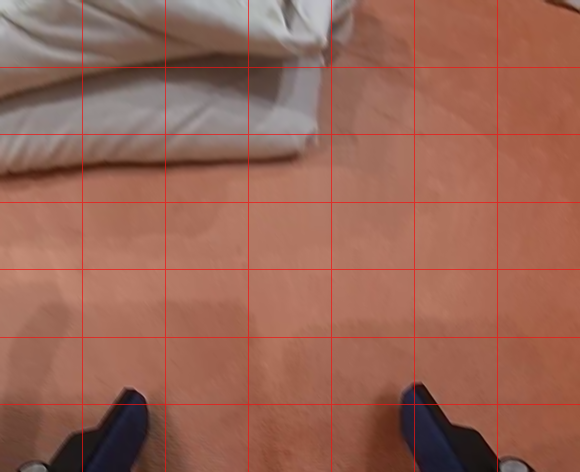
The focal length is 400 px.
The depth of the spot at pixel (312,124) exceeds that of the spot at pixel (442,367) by three inches.
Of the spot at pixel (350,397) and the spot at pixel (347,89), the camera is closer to the spot at pixel (350,397).
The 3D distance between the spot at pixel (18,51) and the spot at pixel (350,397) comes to eight inches.
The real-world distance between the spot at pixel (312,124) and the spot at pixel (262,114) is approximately one inch.
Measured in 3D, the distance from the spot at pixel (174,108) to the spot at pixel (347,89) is four inches.
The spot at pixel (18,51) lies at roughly five inches from the camera.
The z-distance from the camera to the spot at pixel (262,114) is seven inches.
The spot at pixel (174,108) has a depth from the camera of seven inches.
